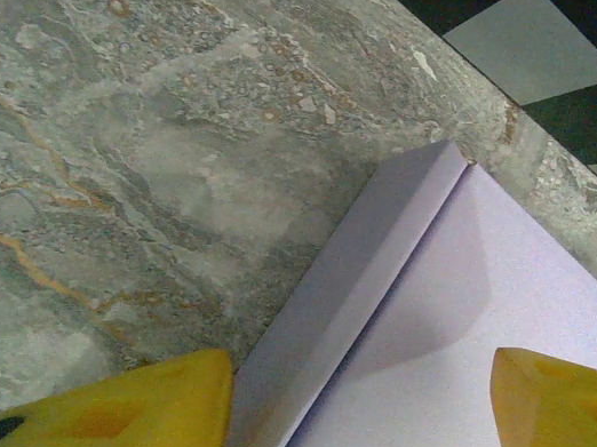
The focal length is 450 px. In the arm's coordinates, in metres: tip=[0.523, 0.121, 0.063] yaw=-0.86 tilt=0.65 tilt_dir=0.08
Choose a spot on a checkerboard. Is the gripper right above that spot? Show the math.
Checkerboard: pixel (589, 23)
Spot straight below the gripper: (360, 375)
Gap right in the picture ≈ 0.062 m
Gap up in the picture ≈ 0.084 m
Picture right, in the arm's axes = (cos(yaw), sin(yaw)) = (cos(-0.86), sin(-0.86)) = (0.652, -0.758)
Picture up, in the arm's axes = (-sin(yaw), cos(yaw)) = (0.758, 0.652)
Move = gap right * picture right + gap up * picture up = 0.062 * (0.652, -0.758) + 0.084 * (0.758, 0.652) = (0.104, 0.008) m
New position = tip + move = (0.523, 0.121) + (0.104, 0.008) = (0.627, 0.129) m
Distance to move = sqrt(0.104^2 + 0.008^2) = 0.104 m
Lined up (within 0.02 m)? 0.104 >= 0.02, so no
